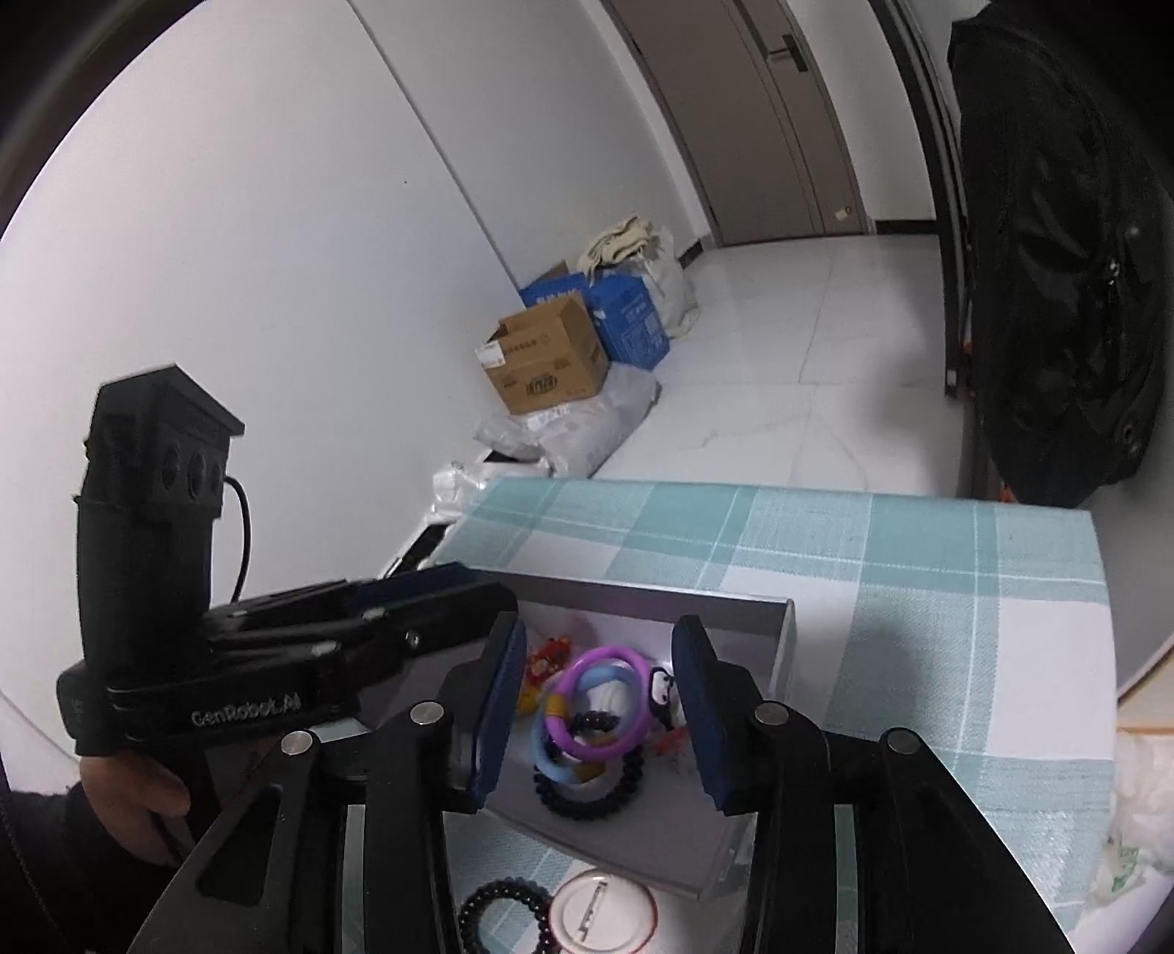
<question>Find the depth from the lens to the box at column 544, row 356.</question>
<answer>1041mm</answer>
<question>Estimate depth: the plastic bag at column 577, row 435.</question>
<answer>1034mm</answer>
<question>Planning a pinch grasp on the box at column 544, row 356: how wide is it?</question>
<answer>296mm</answer>
